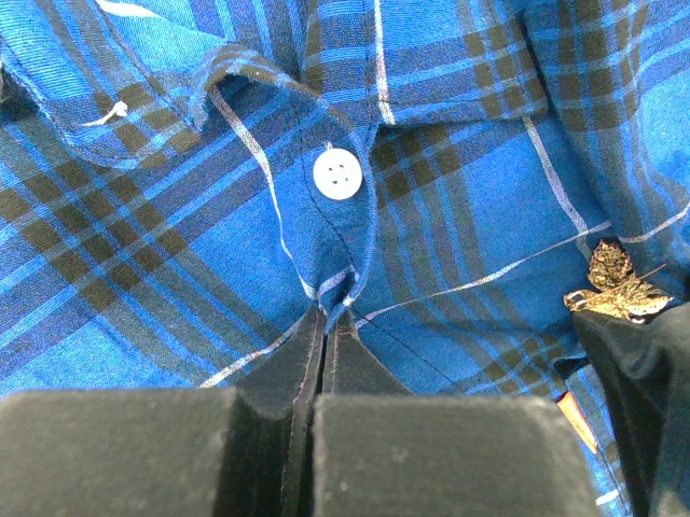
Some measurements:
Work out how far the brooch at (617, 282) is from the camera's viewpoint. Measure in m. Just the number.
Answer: 0.160
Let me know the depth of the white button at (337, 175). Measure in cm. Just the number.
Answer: 11.4
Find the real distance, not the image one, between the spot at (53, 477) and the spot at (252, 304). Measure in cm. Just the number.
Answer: 9.8
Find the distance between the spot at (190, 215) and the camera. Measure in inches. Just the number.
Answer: 4.6
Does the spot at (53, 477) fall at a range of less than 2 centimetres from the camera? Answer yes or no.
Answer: no
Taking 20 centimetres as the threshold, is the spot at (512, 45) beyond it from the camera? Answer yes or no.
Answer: no
